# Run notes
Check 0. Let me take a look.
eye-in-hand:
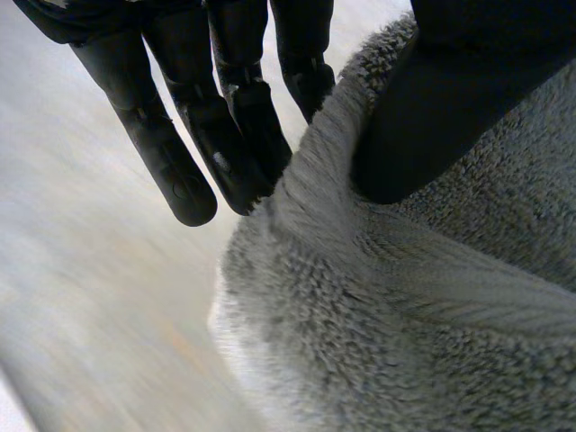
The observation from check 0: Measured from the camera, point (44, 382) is 54.1 cm away.
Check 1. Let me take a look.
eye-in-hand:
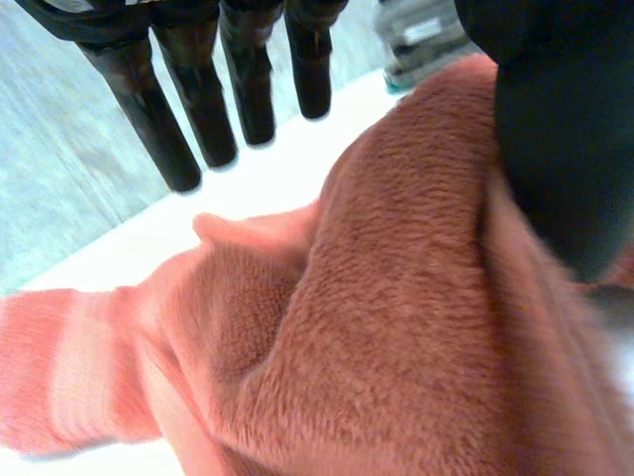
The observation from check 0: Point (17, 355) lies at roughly 56.4 cm from the camera.
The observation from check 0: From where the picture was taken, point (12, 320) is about 58.7 cm away.
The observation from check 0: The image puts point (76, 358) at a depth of 54.6 cm.
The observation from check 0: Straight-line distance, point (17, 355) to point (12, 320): 6.0 cm.
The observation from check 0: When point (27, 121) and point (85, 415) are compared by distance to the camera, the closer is point (85, 415).
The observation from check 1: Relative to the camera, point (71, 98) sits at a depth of 56.1 cm.
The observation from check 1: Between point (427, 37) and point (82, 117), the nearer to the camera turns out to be point (427, 37).
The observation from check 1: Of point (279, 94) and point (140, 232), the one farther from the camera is point (279, 94).
